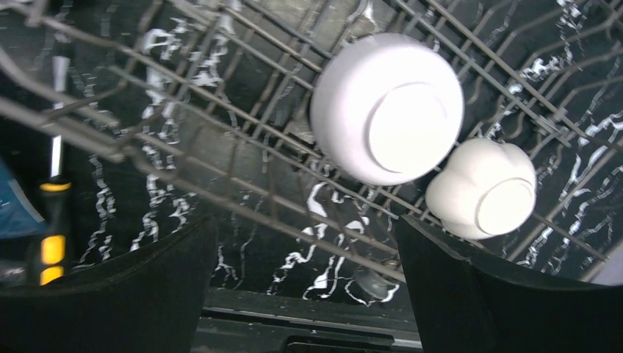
If this photo were printed mirror-reversed across a two-page spread, which page would the screwdriver seen at x=51, y=251 be on, left or right?
right
If the left and right halves of the photo were swapped, would the screwdriver seen at x=51, y=251 end up in the left half?
no
